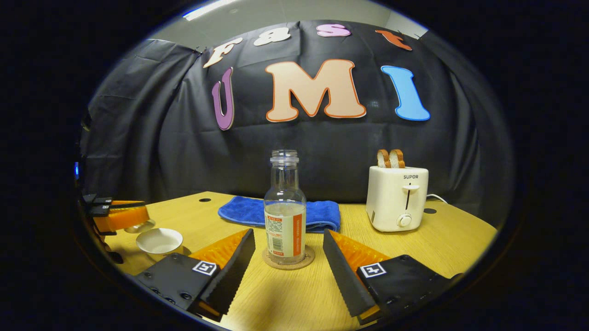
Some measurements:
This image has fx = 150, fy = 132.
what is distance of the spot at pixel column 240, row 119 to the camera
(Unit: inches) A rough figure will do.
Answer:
22in
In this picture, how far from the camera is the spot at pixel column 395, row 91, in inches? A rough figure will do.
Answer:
15in
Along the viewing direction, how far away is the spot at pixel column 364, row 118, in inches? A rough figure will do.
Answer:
17in
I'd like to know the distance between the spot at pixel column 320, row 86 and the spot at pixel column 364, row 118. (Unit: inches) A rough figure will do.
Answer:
8in
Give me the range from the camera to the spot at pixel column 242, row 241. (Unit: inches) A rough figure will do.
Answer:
4in
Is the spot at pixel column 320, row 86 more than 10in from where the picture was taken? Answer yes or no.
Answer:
yes
